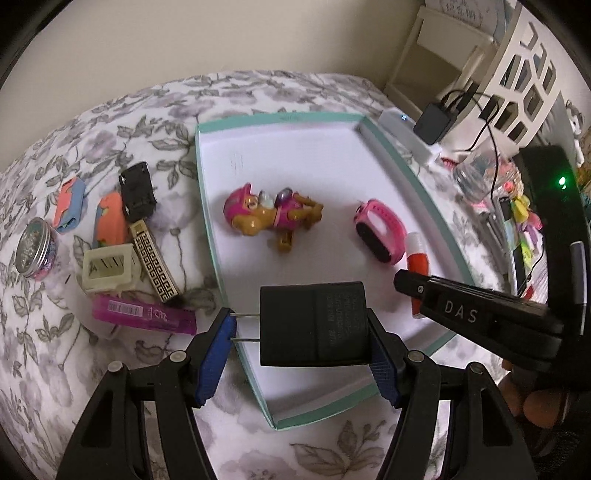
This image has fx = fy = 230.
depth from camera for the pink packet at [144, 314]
128 millimeters.
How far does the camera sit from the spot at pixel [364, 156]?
269 millimeters.
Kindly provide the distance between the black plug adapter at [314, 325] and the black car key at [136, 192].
195 millimeters.
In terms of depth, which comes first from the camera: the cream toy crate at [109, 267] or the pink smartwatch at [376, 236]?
The cream toy crate.
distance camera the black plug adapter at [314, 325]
99 millimeters.
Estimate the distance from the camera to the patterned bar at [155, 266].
151 millimeters.
